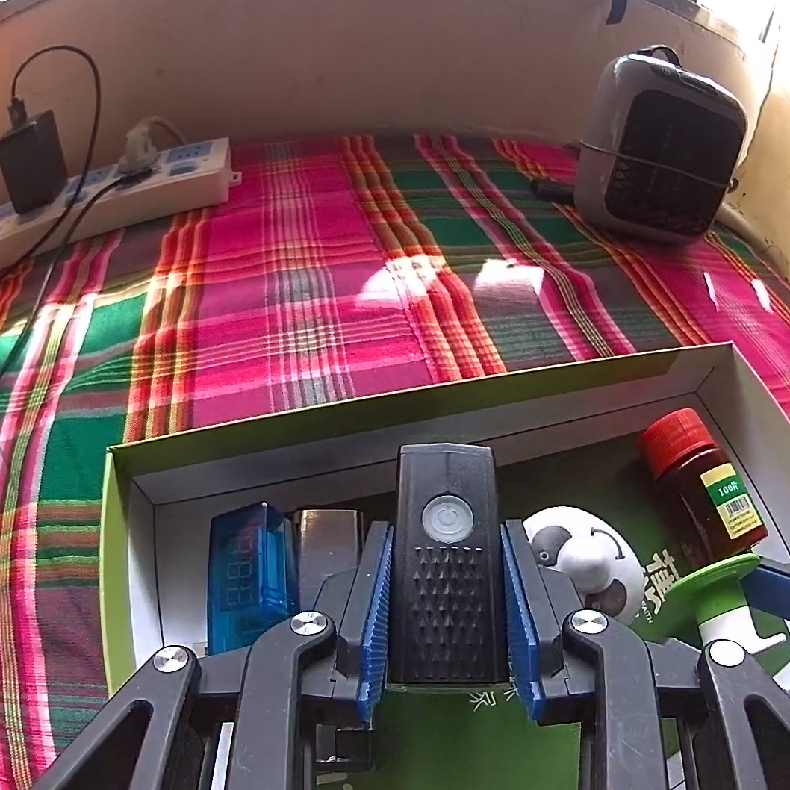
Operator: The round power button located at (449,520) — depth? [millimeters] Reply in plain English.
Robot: The round power button located at (449,520) appears at a camera distance of 114mm.
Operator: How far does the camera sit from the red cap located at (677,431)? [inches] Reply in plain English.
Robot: The red cap located at (677,431) has a depth from the camera of 6in.
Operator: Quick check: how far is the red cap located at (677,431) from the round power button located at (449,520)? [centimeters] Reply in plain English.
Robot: The Euclidean distance from the red cap located at (677,431) to the round power button located at (449,520) measures 9cm.
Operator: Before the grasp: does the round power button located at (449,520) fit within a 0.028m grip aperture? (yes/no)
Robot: yes
